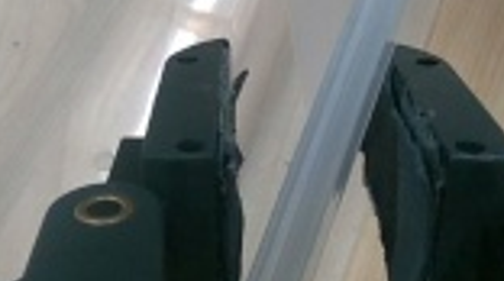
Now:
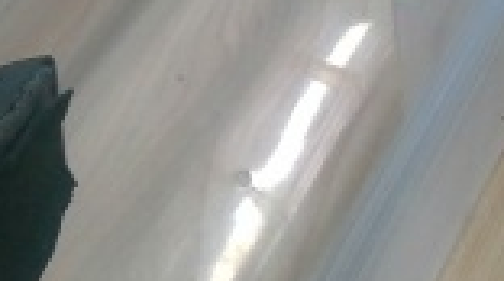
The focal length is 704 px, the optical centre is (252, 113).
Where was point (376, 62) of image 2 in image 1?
[248, 5]
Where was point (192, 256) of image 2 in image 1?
hidden
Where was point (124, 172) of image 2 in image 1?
out of view
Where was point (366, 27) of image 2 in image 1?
out of view
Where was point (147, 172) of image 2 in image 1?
out of view
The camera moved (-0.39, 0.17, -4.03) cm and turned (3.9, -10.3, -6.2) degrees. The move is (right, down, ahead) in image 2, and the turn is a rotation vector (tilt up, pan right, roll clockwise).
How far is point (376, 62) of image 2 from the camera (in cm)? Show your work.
Match in image 1: (248, 5)
Lens distortion: small
With the camera's turn undone = (248, 5) rotated by (-3.9, 10.3, 6.2) degrees = (384, 59)
Parallax in x = 384 - 376 = 8 px, too small to triangulate
Depth ≈ 24.9 cm
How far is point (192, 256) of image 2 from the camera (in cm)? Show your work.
Match in image 1: hidden, so can't triangulate
Depth ≈ 22.4 cm
